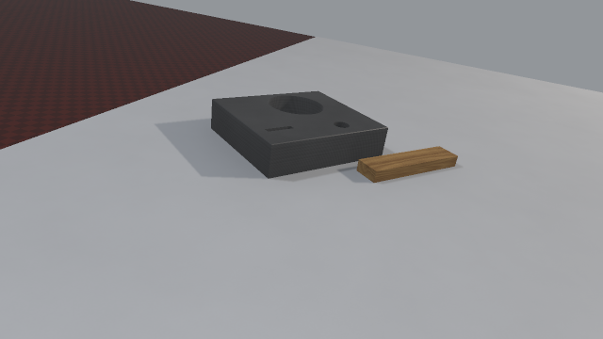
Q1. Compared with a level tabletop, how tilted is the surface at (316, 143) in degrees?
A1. 89

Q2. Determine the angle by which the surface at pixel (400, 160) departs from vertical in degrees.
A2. 90

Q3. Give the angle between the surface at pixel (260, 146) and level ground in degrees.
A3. 90

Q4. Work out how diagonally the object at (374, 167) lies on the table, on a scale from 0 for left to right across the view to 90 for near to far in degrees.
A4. 32

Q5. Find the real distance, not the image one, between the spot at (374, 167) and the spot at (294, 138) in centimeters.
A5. 6

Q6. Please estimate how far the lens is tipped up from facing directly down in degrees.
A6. 64

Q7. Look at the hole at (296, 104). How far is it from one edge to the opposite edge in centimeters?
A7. 5

